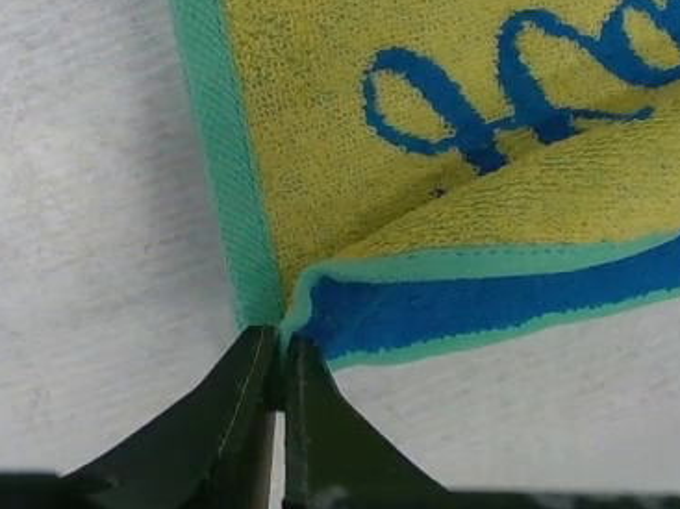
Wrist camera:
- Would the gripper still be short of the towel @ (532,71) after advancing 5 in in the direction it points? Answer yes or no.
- no
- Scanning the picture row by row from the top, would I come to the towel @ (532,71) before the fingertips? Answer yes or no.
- yes
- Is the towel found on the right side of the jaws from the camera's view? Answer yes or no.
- yes
